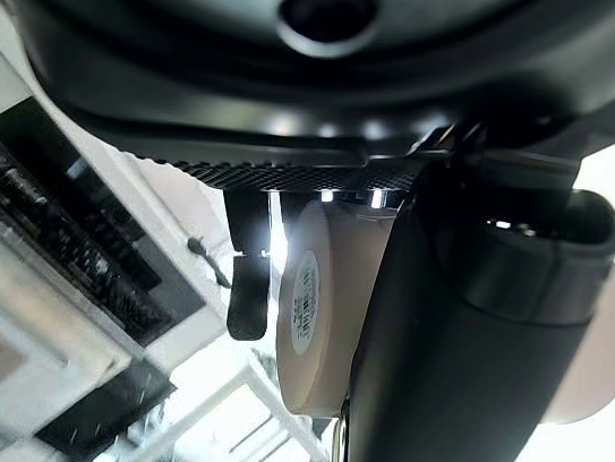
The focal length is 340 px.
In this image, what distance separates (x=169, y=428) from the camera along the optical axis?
1031 mm

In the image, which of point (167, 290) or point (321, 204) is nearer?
point (321, 204)

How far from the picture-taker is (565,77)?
4.6 centimetres

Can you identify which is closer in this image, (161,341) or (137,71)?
(137,71)

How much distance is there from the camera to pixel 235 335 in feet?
0.485

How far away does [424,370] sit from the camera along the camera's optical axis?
6.1 cm

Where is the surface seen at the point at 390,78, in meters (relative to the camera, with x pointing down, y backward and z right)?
(-0.021, -0.049, 0.012)

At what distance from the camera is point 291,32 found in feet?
0.155

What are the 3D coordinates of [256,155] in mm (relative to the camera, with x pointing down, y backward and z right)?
(-14, -64, -9)

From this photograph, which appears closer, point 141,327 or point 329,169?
point 329,169

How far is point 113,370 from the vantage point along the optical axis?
0.658 metres

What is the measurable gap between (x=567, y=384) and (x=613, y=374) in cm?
1.5

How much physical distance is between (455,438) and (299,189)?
7.7 centimetres

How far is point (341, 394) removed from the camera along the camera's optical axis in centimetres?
8.5

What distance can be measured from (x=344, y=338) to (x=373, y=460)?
0.090ft

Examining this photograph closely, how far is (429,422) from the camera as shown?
0.210 ft

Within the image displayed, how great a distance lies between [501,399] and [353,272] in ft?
0.130
